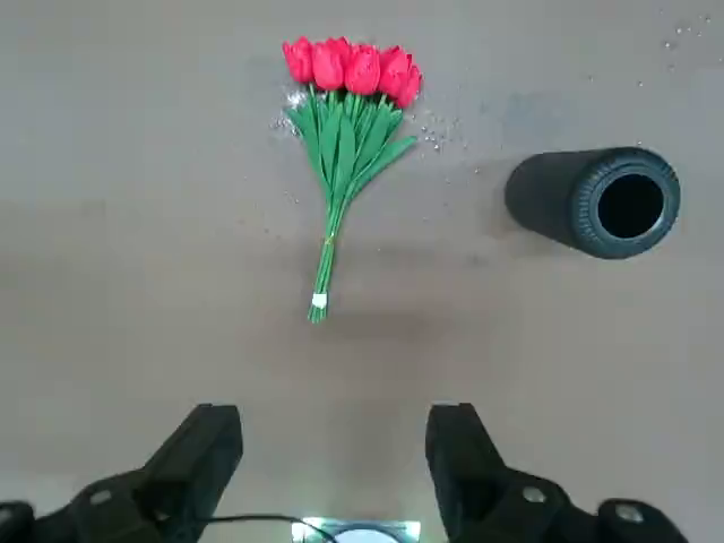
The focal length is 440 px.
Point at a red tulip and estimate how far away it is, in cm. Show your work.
Position in the image: (328, 68)
Edge pixels: (312, 66), (342, 66)
Size in the image = 342 − 312 = 30 px
True size ≈ 3.3 cm
Distance = focal length × true size / size in the image = 440 × 3.3 / 30 = 48.4 cm
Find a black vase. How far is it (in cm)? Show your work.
Position in the image: (606, 203)
Edge pixels: (589, 151), (597, 257)
Size in the image = √((597 − 589)² + (257 − 151)²) = 106 px
True size ≈ 9.0 cm
Distance = focal length × true size / size in the image = 440 × 9.0 / 106 = 37.4 cm
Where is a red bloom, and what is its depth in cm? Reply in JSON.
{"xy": [298, 53], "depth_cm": 48.2}
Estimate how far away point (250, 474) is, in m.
0.653
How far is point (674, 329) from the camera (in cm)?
58.5
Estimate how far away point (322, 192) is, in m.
0.549
